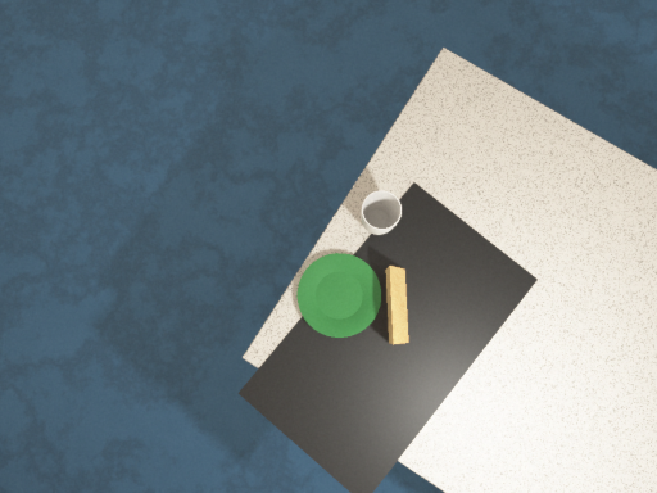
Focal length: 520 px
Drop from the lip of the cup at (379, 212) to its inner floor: 0.110 m
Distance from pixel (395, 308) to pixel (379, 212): 0.220 m
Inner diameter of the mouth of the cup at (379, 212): 0.075 m
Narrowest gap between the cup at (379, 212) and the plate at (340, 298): 0.059 m
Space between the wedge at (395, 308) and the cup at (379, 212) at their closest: 0.068 m
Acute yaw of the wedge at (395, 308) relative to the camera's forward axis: 1 degree
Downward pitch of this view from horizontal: 81 degrees
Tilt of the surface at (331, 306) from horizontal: 0 degrees
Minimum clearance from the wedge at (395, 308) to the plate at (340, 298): 0.013 m
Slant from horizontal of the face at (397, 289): 60 degrees
